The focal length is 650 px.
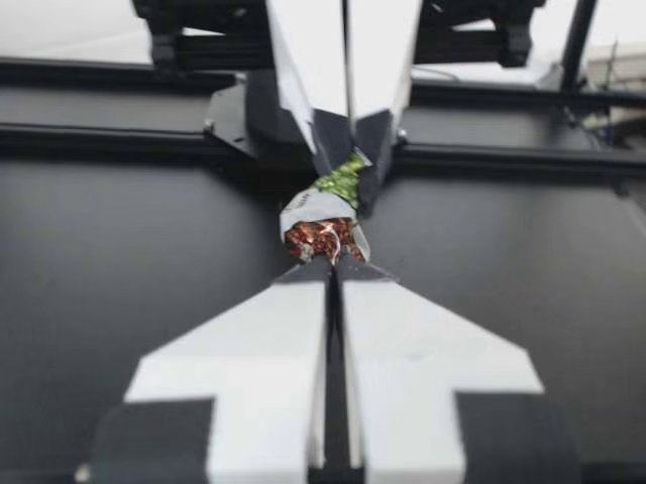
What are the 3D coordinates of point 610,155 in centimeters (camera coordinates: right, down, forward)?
(26.4, -8.2, 63.5)

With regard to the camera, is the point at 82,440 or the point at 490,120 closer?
the point at 82,440

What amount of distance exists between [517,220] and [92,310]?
1.145ft

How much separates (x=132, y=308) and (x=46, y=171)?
20.8cm

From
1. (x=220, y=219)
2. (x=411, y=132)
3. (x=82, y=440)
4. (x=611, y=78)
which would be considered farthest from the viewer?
(x=611, y=78)

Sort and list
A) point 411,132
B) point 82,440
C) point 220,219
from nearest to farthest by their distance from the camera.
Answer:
point 82,440 → point 220,219 → point 411,132

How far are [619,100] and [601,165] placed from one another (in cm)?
17.5

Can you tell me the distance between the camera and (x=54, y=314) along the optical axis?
0.434 m

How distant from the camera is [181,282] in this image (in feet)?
1.531

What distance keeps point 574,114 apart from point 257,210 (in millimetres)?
415

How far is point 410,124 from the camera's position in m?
0.692

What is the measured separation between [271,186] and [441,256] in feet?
0.553

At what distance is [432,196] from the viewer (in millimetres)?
580

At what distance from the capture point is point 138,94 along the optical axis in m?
0.714

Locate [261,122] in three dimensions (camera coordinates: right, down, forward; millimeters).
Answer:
(-75, -107, 594)

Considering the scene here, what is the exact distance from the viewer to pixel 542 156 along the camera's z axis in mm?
625

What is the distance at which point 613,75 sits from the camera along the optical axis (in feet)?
2.701

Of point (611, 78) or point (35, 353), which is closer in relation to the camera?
point (35, 353)

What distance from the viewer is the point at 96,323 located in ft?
1.408

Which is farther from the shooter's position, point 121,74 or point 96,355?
point 121,74

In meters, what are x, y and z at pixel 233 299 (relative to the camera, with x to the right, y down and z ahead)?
(-0.077, 0.044, 0.456)

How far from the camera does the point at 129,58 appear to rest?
2.694ft

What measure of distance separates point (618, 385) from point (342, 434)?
18.3 centimetres
